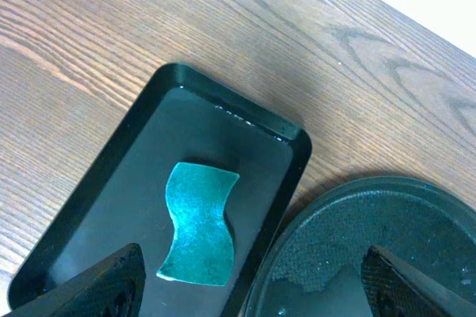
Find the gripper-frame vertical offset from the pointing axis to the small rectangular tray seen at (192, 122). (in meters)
For the arm to point straight at the small rectangular tray seen at (192, 122), its up/down shift in the end effector's frame is 0.04 m down.
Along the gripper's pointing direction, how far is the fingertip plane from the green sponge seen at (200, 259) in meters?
Looking down the gripper's axis, the fingertips are behind the green sponge seen at (200, 259) by 0.13 m.
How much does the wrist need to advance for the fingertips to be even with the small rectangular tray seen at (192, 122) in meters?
The approach-axis offset between the TCP and the small rectangular tray seen at (192, 122) is 0.25 m.
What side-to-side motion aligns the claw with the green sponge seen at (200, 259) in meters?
The sideways correction needed to align the end effector with the green sponge seen at (200, 259) is 0.05 m to the left.
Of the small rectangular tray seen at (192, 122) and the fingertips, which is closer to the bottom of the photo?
The fingertips are closer to the bottom edge than the small rectangular tray seen at (192, 122).
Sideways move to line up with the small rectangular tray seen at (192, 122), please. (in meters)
To be in line with the small rectangular tray seen at (192, 122), the fingertips should slide 0.07 m to the left.
